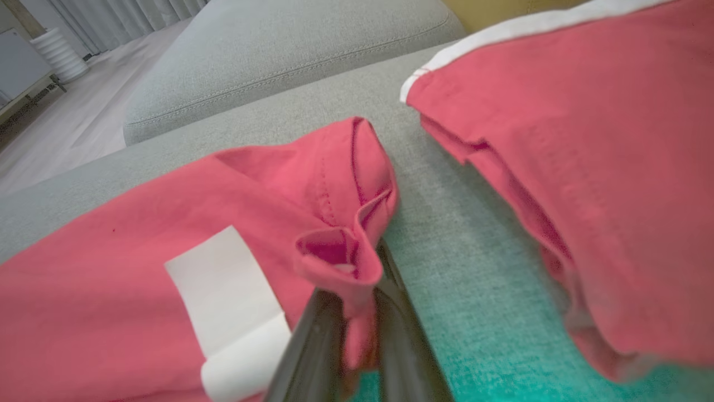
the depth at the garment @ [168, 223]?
Approximately 0.123 metres.
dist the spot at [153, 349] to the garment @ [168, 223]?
Approximately 0.055 metres.
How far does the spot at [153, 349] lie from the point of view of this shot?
Approximately 0.095 metres.
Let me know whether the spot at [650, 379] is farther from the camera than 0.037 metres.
Yes.
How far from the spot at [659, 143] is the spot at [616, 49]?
Approximately 0.055 metres.
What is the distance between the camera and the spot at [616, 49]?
Approximately 0.097 metres.
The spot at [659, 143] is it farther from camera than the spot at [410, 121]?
No.
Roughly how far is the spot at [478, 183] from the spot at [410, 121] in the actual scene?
Approximately 0.060 metres.
